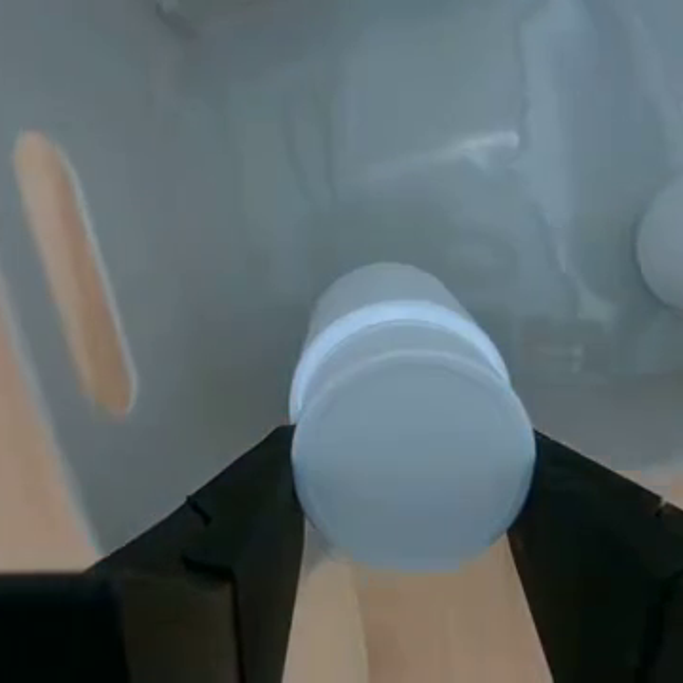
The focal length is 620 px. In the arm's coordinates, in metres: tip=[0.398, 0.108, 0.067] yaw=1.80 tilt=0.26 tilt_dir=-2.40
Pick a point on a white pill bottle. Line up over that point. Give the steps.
White pill bottle: pixel (408, 410)
Spot straight below the gripper: (398, 449)
Gap right in the image ≈ 0.002 m
Gap up in the image ≈ 0.013 m
Image right, in the arm's axes = (cos(yaw), sin(yaw)) = (cos(1.80), sin(1.80)) = (-0.227, 0.974)
Image up, in the arm's axes = (-sin(yaw), cos(yaw)) = (-0.974, -0.227)
Move = gap right × image right + gap up × image up = 0.002 × (-0.227, 0.974) + 0.013 × (-0.974, -0.227) = (-0.013, -0.001) m
New position = tip + move = (0.398, 0.108) + (-0.013, -0.001) = (0.385, 0.107) m
Distance to move = √((-0.013)² + (-0.001)²) = 0.013 m
Lined up before the move (within 0.02 m)? 0.013 < 0.02, so yes
